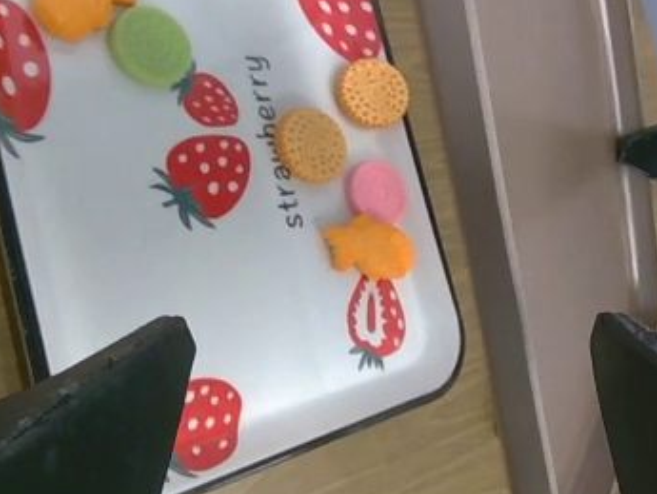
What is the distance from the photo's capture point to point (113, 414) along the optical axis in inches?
4.49

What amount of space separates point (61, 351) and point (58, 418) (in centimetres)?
27.0

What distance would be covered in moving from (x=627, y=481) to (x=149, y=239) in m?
0.306

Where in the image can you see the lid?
[534, 124]

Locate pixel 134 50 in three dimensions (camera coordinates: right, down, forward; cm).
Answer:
(-10.2, -10.3, 40.1)

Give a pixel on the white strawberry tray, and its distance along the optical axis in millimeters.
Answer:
(96, 258), 373 millimeters

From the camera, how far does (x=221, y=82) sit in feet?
1.435

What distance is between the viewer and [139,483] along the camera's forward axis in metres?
0.125

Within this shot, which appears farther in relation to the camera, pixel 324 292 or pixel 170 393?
pixel 324 292

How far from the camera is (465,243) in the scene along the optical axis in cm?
53.0

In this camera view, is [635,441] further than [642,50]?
No

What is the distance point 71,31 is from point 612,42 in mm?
499

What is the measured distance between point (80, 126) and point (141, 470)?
0.289 m

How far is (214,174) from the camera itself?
1.383 feet

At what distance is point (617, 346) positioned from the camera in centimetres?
13.0

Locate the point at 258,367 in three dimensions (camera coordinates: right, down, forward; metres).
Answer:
(-0.038, 0.065, 0.411)

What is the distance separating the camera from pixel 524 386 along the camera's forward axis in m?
0.507

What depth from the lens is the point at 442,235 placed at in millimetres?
525

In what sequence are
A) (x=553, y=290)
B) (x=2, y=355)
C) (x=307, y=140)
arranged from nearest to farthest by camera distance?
(x=2, y=355) < (x=307, y=140) < (x=553, y=290)
